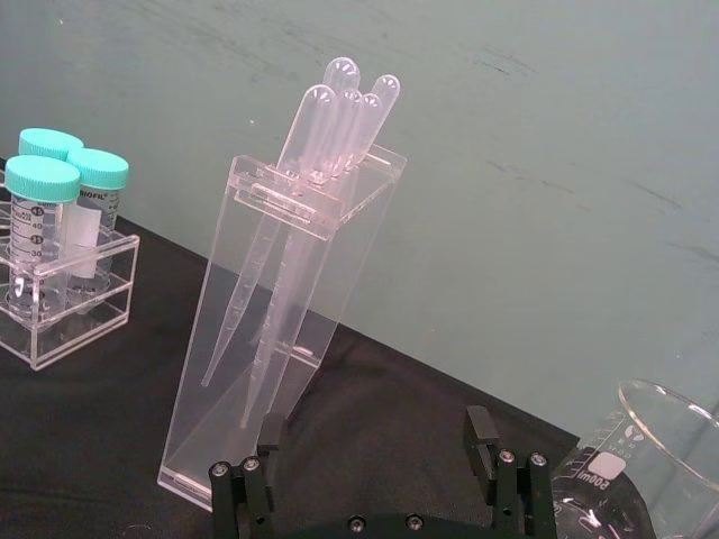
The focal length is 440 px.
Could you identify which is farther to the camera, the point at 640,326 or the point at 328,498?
the point at 640,326

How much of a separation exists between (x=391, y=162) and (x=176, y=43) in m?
0.663

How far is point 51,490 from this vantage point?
0.219 meters

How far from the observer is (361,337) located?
1.419ft

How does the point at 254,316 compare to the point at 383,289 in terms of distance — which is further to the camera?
the point at 383,289

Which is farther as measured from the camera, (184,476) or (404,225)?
(404,225)

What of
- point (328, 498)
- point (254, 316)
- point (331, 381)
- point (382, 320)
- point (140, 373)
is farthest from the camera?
point (382, 320)

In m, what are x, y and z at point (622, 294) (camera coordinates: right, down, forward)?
(0.430, 0.039, 0.712)

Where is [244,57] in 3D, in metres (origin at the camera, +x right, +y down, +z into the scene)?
(-0.191, -0.359, 0.740)

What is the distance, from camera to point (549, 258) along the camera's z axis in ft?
2.379

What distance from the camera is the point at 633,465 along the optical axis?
28.6cm

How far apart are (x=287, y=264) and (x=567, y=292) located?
0.674m

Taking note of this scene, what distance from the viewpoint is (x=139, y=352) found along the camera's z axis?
1.050 ft

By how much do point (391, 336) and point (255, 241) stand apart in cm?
72.8

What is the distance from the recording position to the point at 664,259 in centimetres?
67.2

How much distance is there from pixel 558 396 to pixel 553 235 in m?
0.323

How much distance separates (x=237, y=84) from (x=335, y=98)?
0.671 metres

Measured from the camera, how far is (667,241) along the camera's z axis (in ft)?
2.166

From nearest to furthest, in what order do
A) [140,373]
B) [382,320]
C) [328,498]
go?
[328,498] < [140,373] < [382,320]

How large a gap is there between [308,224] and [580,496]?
0.307 meters

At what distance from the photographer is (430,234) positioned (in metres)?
0.770

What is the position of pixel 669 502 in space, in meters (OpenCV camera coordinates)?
(0.192, 0.143, 0.270)

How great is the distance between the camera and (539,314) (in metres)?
0.771
